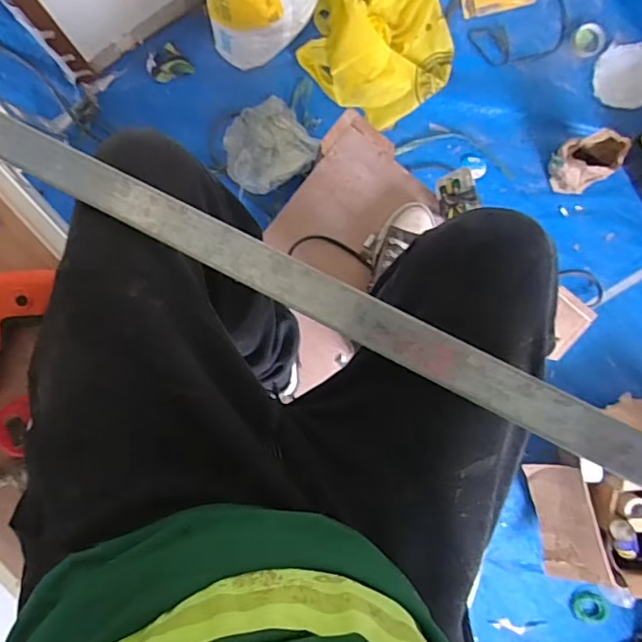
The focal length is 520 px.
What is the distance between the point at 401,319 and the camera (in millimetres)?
420

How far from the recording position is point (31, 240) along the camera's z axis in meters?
0.55

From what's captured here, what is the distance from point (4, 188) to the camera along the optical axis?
1.794ft

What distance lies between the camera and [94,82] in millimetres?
1412

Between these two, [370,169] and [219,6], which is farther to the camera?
[219,6]

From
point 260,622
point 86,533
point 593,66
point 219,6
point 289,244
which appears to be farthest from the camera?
point 593,66

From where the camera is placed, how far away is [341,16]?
1407mm

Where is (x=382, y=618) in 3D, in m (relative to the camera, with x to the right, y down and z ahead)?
(0.037, 0.190, 0.335)

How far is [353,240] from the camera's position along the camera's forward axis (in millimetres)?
938

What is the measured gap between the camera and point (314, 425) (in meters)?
0.46

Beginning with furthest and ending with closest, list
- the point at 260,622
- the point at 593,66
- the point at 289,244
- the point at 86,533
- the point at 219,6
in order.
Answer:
1. the point at 593,66
2. the point at 219,6
3. the point at 289,244
4. the point at 86,533
5. the point at 260,622

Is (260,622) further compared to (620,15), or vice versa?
(620,15)

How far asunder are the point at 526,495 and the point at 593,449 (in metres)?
1.26

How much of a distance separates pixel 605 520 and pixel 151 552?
1.37 m

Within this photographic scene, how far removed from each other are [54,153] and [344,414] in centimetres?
33.8

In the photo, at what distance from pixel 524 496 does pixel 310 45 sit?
1388 millimetres

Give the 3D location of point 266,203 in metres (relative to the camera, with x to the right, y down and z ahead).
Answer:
(-0.157, -0.323, 1.450)

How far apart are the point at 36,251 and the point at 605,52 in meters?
1.58

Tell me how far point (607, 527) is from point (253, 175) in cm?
129.9

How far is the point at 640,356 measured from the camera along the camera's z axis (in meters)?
1.64

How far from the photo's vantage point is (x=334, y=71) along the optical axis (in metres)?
1.46

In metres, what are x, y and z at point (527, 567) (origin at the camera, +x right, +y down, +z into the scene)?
(0.585, 0.716, 1.577)

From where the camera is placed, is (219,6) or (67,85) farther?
(67,85)
